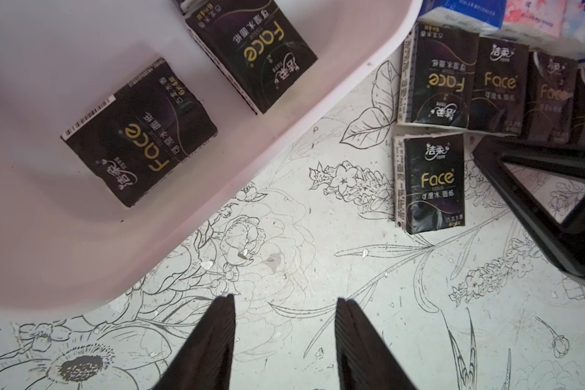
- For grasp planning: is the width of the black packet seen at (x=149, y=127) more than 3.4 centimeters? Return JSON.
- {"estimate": true}
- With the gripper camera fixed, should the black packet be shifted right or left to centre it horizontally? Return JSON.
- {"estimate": "right"}
